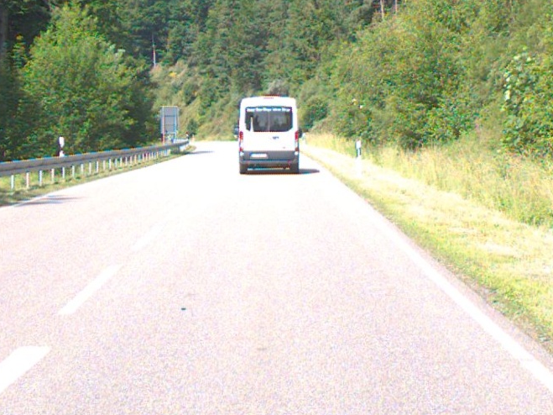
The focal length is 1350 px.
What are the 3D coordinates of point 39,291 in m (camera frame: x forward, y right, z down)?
(13.14, -2.28, 0.76)

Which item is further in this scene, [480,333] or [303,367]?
[480,333]

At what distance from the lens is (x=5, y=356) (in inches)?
368

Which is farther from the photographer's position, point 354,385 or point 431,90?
point 431,90

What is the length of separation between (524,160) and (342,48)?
4782cm

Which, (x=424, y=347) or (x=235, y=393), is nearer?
(x=235, y=393)

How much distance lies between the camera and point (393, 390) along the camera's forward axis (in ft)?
27.2

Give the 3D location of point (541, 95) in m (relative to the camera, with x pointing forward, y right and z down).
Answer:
(28.66, 5.63, -2.26)

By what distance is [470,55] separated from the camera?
50.1 m

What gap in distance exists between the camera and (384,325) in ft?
35.7

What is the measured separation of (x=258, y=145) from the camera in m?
43.8

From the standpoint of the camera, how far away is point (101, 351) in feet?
31.3

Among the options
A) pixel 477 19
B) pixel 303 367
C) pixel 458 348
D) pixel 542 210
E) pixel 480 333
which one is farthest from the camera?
pixel 477 19

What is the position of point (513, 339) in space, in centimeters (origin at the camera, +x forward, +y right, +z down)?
(1012, 176, 93)

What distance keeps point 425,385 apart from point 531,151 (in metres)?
21.8

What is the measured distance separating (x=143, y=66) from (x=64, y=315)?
65518 mm

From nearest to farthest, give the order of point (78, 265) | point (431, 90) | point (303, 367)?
point (303, 367) → point (78, 265) → point (431, 90)

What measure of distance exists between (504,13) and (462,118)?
5.58 meters

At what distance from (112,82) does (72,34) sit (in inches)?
142

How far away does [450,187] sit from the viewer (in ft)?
102

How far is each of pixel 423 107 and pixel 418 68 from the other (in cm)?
148

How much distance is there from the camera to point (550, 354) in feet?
31.1

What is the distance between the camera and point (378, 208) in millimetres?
26441
